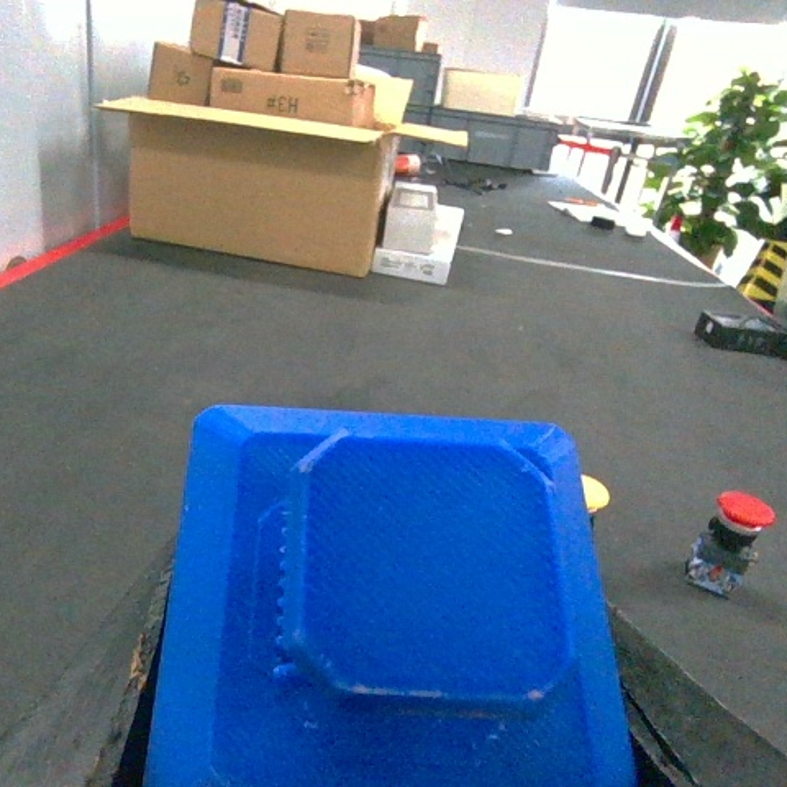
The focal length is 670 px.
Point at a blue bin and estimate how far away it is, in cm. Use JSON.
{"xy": [387, 618], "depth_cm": 6.4}
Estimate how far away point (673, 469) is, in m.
0.716
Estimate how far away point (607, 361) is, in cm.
98.1
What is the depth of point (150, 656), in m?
0.067
